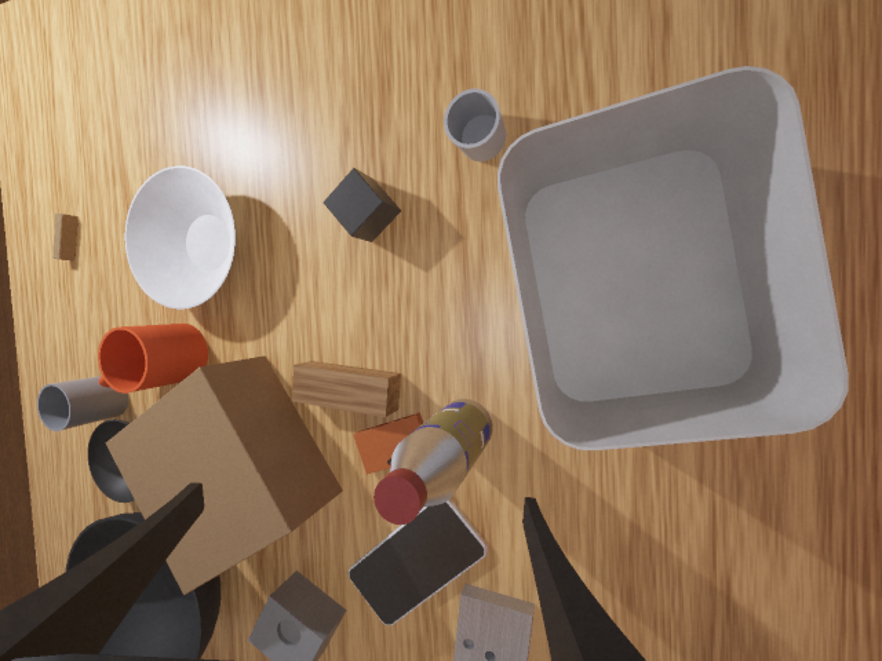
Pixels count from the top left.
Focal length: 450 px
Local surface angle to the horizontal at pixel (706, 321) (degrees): 0
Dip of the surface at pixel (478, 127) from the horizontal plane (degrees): 0
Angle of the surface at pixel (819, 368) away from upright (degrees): 0
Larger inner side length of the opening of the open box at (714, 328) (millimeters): 192
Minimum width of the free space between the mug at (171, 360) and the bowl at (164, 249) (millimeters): 24
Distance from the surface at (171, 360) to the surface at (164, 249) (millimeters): 129
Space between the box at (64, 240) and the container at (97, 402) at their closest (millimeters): 152
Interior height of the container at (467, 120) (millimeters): 41
